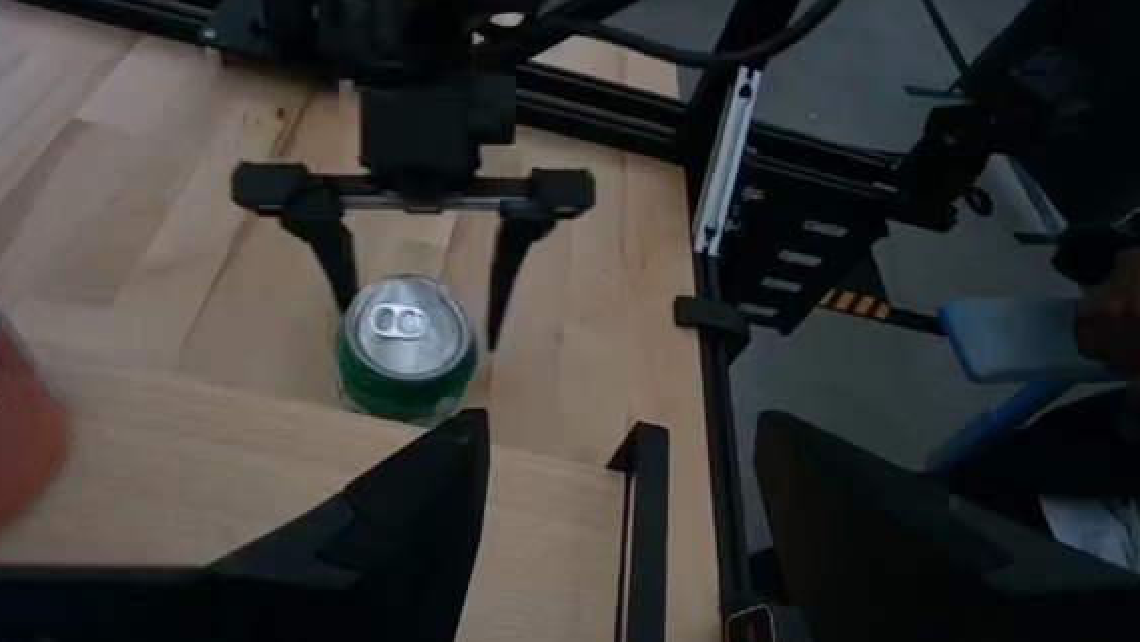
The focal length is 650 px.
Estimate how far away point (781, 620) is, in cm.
31.8
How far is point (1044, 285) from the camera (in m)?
2.038
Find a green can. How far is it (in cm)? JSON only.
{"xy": [406, 342], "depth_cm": 28.0}
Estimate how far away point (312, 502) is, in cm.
20.6
